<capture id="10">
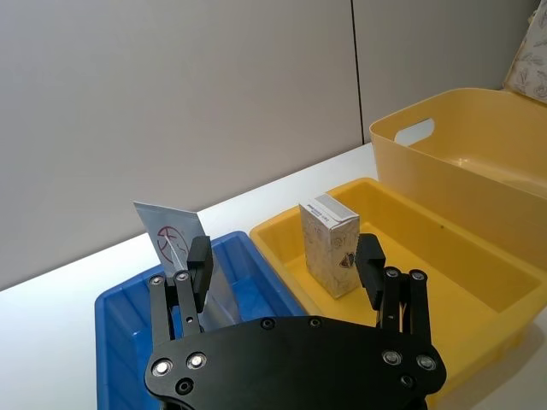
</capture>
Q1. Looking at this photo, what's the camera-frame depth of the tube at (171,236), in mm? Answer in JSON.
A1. {"answer_mm": 273}

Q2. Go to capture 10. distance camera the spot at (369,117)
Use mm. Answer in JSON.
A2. {"answer_mm": 673}

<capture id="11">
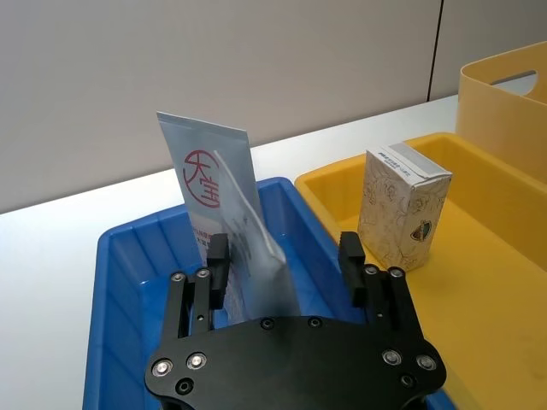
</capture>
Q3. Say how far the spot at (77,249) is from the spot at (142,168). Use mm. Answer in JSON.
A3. {"answer_mm": 150}

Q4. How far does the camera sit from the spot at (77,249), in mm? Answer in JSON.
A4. {"answer_mm": 378}

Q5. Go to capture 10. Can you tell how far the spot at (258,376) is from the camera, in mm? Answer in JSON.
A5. {"answer_mm": 104}

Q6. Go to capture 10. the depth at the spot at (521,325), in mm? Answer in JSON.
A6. {"answer_mm": 247}

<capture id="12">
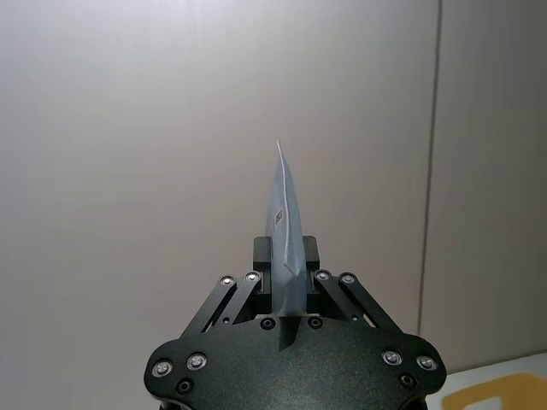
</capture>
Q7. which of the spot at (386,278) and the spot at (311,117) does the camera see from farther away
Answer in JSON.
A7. {"answer": "spot at (386,278)"}

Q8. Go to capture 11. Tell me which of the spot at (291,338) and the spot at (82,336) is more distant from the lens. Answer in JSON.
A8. {"answer": "spot at (82,336)"}

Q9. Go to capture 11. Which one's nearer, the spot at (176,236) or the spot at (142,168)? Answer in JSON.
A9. {"answer": "spot at (176,236)"}

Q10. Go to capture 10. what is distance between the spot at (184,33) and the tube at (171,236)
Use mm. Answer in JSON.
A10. {"answer_mm": 327}

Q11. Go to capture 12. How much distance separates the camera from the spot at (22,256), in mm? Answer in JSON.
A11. {"answer_mm": 432}

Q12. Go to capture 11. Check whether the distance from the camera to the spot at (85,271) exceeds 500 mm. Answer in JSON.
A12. {"answer": false}

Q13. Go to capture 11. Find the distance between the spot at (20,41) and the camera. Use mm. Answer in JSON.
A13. {"answer_mm": 349}

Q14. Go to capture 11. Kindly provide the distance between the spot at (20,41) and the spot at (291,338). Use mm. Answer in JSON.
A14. {"answer_mm": 419}

